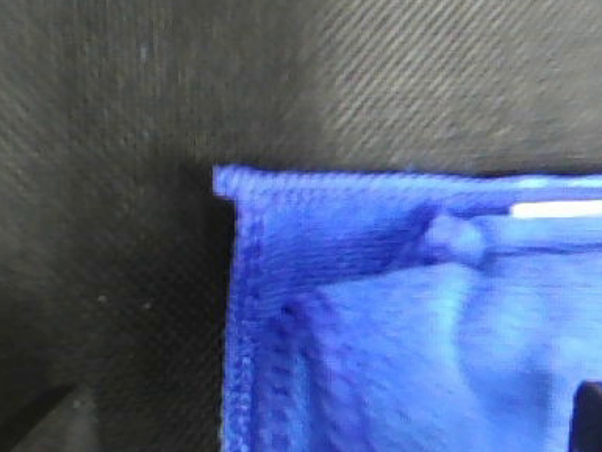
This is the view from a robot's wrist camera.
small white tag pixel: (569, 208)
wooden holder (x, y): No wooden holder in this image.
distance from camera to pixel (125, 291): 13.1 centimetres.
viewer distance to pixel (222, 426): 13.8 centimetres.
